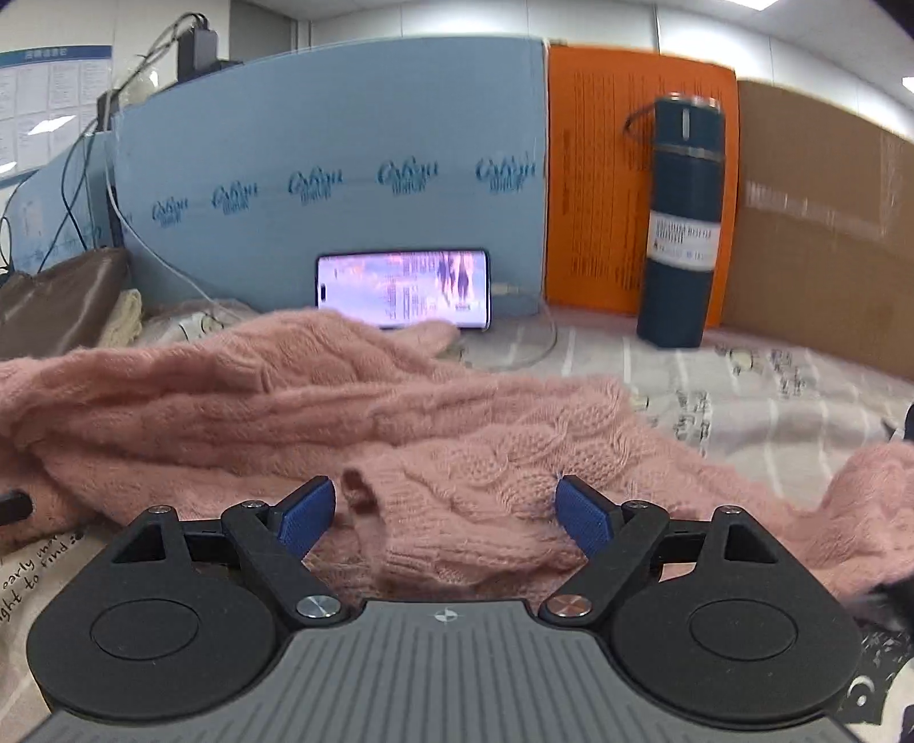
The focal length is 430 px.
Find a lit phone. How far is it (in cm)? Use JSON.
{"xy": [403, 288], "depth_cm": 38.0}
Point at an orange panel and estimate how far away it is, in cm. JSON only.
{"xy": [600, 171], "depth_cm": 36.6}
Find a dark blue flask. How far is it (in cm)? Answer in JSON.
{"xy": [682, 228], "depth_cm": 29.0}
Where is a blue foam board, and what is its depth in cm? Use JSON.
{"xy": [343, 143], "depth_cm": 33.4}
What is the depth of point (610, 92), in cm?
32.0
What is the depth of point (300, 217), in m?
0.367
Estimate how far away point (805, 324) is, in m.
0.336
